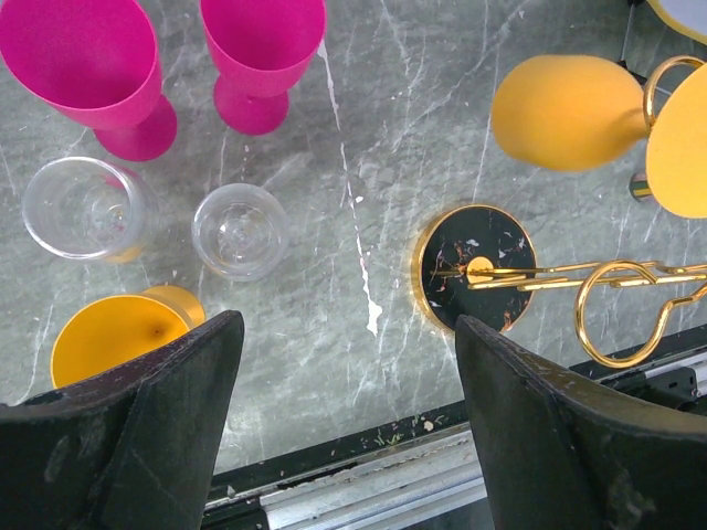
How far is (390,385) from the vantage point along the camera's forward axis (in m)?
0.490

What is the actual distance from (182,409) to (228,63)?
25.6 cm

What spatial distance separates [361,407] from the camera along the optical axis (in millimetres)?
481

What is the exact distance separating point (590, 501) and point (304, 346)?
406 mm

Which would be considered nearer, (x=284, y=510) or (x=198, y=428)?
(x=198, y=428)

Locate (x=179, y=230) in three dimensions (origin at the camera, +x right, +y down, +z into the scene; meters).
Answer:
(-0.170, -0.037, 0.425)

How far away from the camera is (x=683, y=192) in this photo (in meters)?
0.202

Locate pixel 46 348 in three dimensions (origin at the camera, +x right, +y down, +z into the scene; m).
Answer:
(-0.282, 0.074, 0.395)

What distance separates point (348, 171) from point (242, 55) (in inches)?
6.23

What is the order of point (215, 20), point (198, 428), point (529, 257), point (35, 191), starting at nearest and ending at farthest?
point (198, 428), point (35, 191), point (215, 20), point (529, 257)

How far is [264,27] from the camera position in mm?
345

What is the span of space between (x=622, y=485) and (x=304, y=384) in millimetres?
421

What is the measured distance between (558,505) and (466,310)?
42.3cm

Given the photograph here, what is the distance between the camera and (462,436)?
51.6 cm

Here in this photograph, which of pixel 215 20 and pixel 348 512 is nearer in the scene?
pixel 215 20

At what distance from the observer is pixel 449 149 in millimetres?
504

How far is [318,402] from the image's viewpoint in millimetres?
467

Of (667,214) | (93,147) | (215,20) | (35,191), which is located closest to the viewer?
(35,191)

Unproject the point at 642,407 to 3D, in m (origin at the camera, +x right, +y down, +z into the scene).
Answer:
(0.049, 0.024, 0.073)

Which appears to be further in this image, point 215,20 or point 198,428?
point 215,20

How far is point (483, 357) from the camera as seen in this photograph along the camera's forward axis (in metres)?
0.119

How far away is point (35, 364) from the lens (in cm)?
39.3

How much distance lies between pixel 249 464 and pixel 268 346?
0.125 metres
